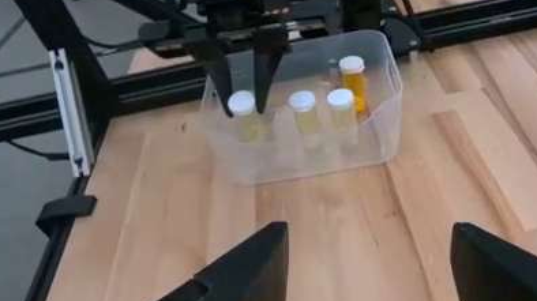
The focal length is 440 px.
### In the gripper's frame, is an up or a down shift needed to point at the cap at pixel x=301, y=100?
Shift down.

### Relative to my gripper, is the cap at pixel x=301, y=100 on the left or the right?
For the cap at pixel x=301, y=100, it's left.

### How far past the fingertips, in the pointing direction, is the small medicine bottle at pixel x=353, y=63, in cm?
39.0 cm or so.

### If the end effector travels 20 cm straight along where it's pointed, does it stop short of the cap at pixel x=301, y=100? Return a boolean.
true

